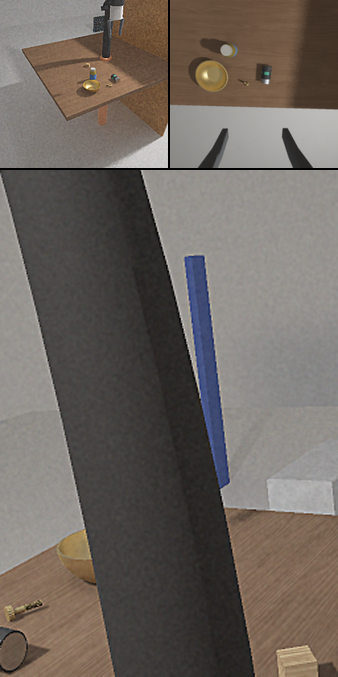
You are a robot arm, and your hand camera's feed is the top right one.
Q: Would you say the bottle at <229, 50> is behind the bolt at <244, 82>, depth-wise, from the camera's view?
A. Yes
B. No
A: B
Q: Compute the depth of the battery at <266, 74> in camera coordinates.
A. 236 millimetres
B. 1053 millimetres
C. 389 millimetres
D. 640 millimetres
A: C
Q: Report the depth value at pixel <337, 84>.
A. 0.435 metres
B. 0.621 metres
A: A
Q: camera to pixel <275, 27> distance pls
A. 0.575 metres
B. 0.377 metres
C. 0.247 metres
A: B
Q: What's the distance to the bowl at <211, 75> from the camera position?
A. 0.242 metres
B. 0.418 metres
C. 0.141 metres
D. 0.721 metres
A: B
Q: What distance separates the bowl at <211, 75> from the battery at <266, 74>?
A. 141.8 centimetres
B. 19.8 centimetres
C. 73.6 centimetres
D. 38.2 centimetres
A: B
